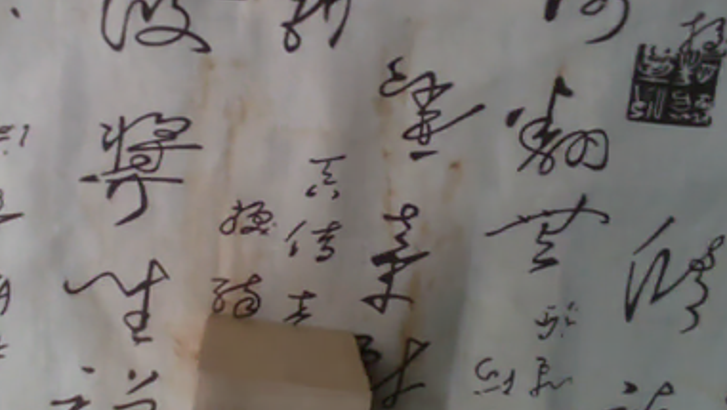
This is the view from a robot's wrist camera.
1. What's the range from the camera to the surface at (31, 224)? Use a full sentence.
From the viewpoint of this photo, the surface at (31, 224) is 312 millimeters away.
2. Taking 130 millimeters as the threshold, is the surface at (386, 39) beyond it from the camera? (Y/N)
Y
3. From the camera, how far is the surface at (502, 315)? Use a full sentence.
From the look of it, the surface at (502, 315) is 340 millimeters from the camera.
